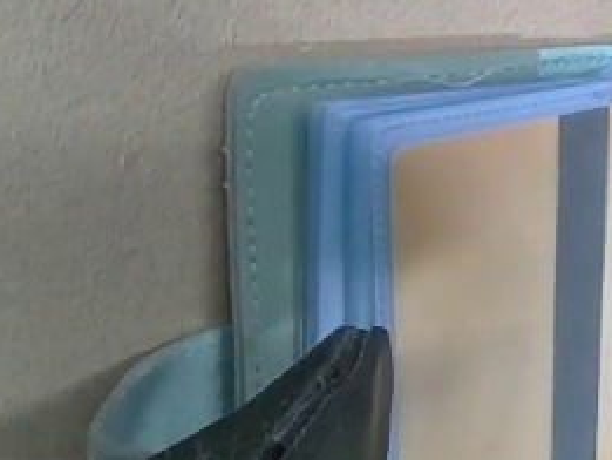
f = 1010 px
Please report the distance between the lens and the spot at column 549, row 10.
About 0.18 m.
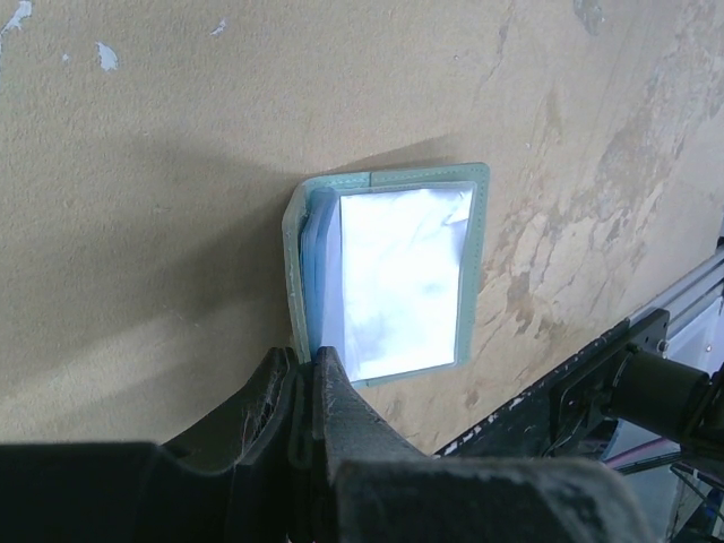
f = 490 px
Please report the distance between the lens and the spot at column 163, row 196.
About 0.15 m.
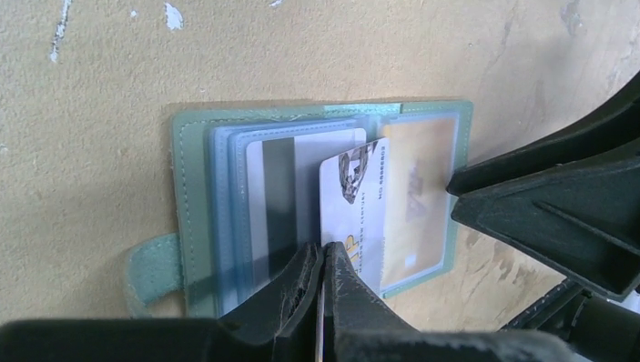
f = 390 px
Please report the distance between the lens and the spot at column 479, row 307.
About 0.29 m.
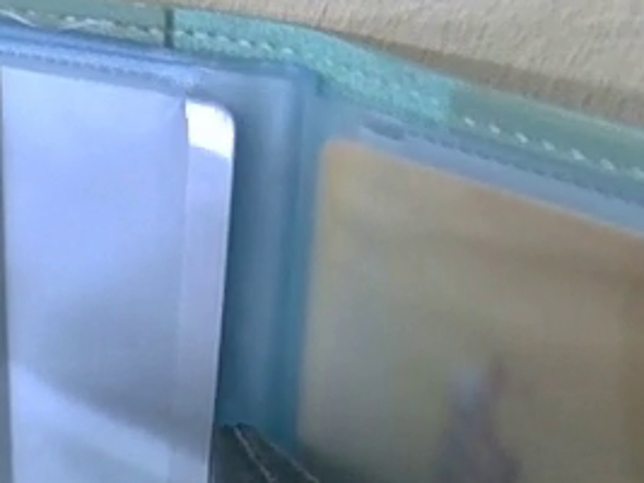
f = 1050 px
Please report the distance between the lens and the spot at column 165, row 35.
About 0.14 m.
